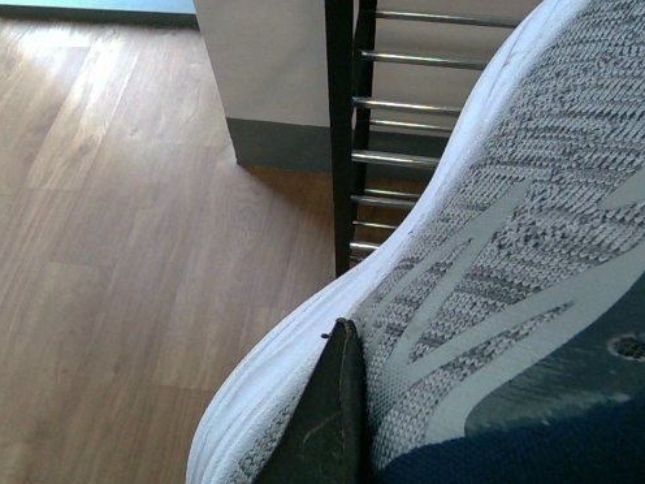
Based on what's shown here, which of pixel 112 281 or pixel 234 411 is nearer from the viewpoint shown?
pixel 234 411

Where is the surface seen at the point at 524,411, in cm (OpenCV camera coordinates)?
(2.5, 2.1, 6.6)

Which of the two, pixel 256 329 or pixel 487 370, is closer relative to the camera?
pixel 487 370

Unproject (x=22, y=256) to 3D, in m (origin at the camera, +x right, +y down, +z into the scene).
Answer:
(-0.441, 0.022, 0.752)

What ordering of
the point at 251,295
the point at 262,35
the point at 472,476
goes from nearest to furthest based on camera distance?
the point at 472,476
the point at 262,35
the point at 251,295

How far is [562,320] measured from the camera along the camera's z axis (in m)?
0.074

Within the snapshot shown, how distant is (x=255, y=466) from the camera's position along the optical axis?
96mm

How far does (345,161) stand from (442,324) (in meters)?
0.322

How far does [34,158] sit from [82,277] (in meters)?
0.261

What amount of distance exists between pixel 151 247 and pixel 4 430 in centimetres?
28.8

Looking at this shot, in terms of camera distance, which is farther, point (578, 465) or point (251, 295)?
point (251, 295)

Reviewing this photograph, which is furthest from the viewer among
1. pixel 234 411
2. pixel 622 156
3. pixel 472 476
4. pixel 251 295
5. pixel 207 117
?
pixel 207 117

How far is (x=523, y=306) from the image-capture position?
0.080 meters

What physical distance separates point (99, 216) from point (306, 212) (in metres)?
0.316

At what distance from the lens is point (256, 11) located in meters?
0.540

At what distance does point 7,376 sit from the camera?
658 millimetres

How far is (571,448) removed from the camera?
0.063m

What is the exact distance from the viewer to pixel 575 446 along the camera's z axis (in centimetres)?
6.3

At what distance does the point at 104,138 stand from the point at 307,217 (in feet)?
1.251

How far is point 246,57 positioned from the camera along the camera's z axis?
60.3 centimetres

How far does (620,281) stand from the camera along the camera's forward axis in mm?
75

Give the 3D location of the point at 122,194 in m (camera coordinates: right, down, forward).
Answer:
(-0.311, -0.074, 0.799)
